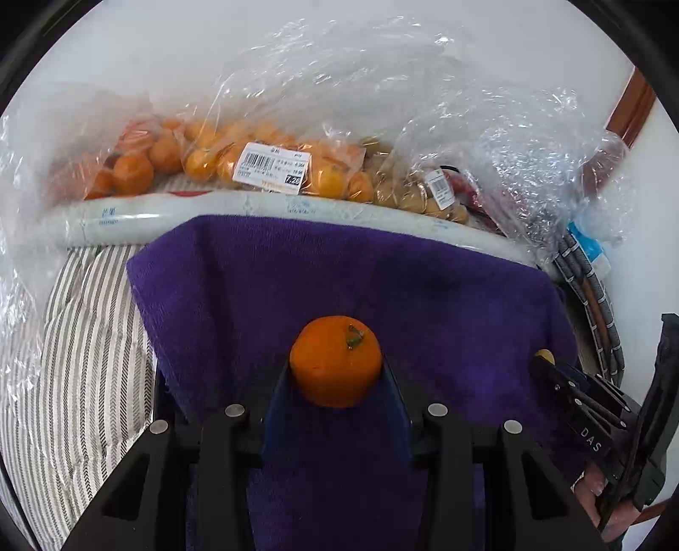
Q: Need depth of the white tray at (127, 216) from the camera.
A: 12.0 cm
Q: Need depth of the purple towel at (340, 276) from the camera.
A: 15.4 cm
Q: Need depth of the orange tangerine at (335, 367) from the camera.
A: 10.2 cm
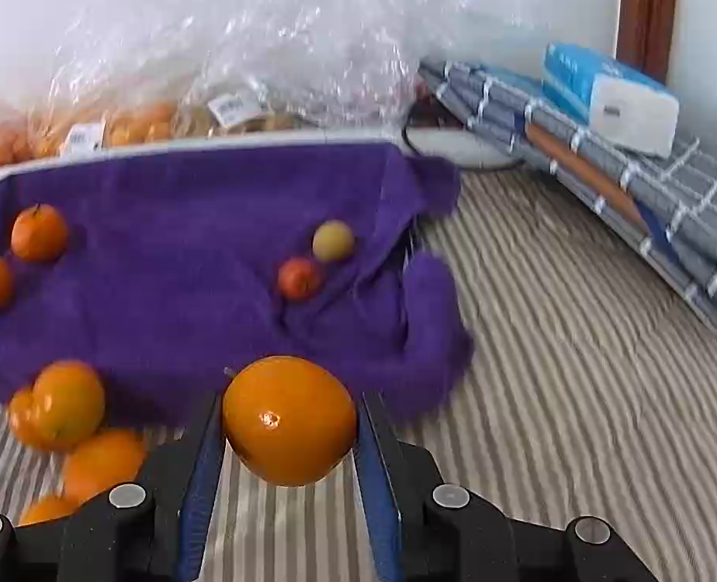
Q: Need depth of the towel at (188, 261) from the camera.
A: 27.2 cm
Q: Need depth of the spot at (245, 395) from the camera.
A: 10.7 cm
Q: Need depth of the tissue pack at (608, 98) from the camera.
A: 32.4 cm
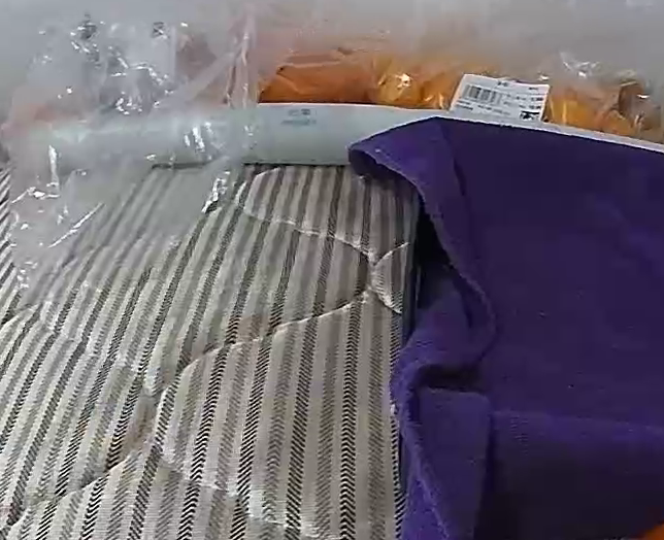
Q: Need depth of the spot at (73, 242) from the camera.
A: 29.8 cm
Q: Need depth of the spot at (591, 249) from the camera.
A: 26.9 cm
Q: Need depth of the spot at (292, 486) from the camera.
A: 17.8 cm
